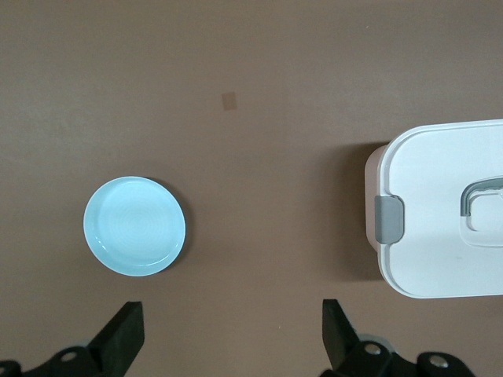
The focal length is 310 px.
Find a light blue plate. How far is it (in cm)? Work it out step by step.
Pixel: (134, 217)
Opposite edges: (83, 226), (185, 226)
Apparent size = 185 − 83 = 102 px
Real size ≈ 18.8 cm
Depth = focal length × real size / apparent size = 310 × 18.8 / 102 = 57.1 cm
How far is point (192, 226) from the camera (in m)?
0.564
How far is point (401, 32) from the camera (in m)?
0.510
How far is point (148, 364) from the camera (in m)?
0.606
